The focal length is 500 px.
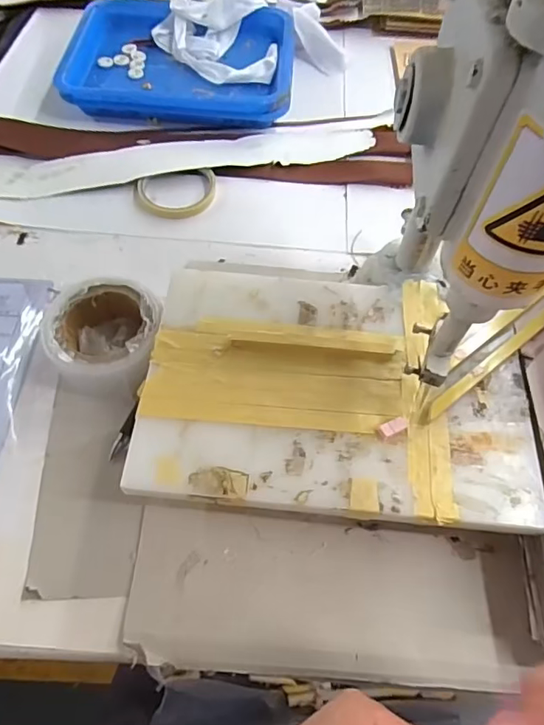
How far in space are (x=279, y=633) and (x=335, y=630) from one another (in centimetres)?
4.1

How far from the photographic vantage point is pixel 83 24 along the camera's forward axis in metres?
0.654

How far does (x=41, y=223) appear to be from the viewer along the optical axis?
537 millimetres

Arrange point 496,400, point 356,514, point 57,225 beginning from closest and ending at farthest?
point 356,514 < point 496,400 < point 57,225

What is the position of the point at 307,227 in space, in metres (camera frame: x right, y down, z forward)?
(0.039, -0.151, 0.558)

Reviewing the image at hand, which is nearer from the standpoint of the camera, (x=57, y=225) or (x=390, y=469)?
(x=390, y=469)

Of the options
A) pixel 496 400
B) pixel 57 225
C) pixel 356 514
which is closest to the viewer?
pixel 356 514

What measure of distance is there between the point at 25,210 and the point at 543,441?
54.5 centimetres

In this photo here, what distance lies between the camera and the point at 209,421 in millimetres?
379

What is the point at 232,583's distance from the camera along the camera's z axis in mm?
380

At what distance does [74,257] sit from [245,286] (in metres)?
0.203

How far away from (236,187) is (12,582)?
1.448ft

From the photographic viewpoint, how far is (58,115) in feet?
2.018

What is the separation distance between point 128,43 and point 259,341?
51.1 cm

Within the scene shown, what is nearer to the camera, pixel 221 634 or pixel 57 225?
pixel 221 634

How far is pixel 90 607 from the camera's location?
1.207 ft

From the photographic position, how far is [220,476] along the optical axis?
0.357 metres

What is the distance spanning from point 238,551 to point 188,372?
0.473 feet

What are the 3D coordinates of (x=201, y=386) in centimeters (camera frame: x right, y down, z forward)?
(-5.5, 1.9, 39.0)

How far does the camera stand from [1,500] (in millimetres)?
401

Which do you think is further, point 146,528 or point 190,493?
point 146,528

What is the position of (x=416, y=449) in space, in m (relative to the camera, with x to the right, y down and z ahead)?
(0.106, 0.064, 0.371)

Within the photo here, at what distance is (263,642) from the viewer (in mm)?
365
